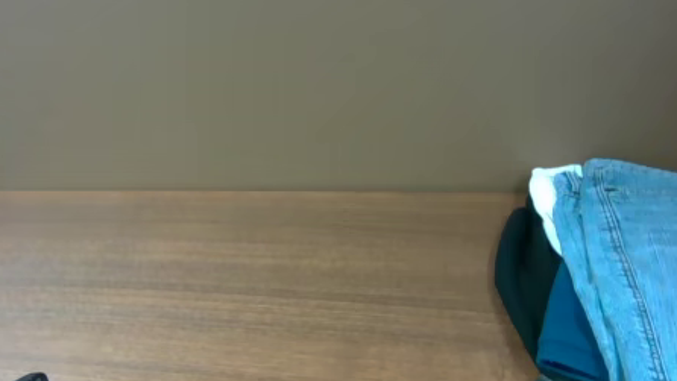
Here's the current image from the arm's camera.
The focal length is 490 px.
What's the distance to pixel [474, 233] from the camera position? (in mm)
532 mm
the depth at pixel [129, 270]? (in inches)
18.9 in
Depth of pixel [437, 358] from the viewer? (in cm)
36.2 cm
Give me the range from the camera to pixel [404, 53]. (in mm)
561 mm
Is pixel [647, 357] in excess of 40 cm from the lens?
no
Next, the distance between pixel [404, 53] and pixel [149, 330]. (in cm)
38.9 cm
